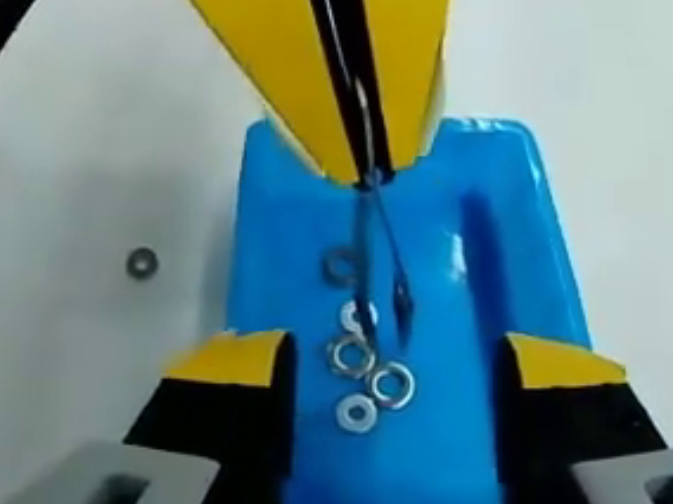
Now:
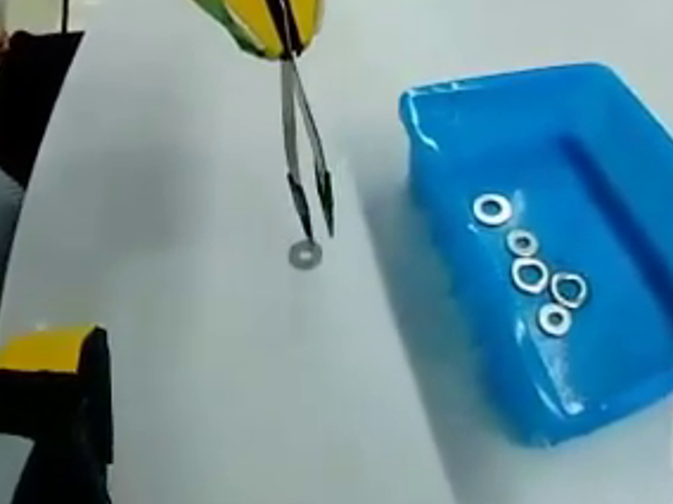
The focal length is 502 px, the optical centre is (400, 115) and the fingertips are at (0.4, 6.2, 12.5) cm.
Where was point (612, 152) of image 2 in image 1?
[510, 227]
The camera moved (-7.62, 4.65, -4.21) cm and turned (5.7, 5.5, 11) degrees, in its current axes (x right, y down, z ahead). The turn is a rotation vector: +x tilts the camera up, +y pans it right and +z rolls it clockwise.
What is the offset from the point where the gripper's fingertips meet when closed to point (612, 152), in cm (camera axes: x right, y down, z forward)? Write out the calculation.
Match in image 1: (510, 227)
Lens distortion: too large to triangulate
Depth by eye ≈ 25.9 cm
Right of the camera ≈ 11.7 cm
Down from the camera ≈ 2.1 cm
Offset = (right, down, depth) - fingertips = (11.7, 2.1, 25.9) - (0.4, 6.2, 12.5) = (11.3, -4.1, 13.4) cm
Between the fingers? no
